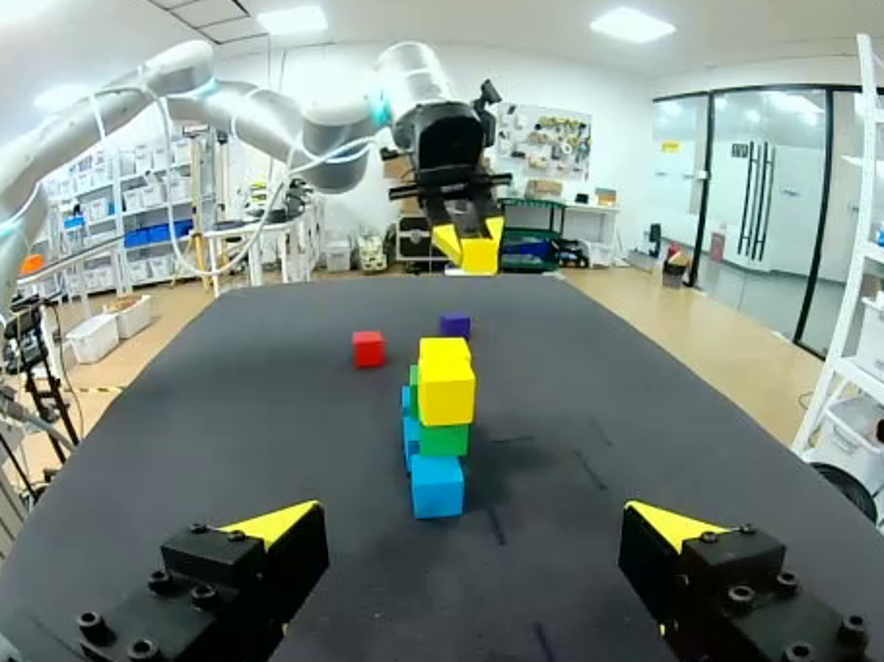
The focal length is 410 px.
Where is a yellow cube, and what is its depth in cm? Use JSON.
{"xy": [447, 379], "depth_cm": 22.6}
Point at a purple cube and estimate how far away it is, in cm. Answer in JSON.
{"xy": [457, 325], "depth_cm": 49.8}
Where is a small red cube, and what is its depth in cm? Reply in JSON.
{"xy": [370, 344], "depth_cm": 42.1}
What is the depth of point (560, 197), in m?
4.377
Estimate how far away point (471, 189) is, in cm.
41.5
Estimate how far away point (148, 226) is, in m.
3.243
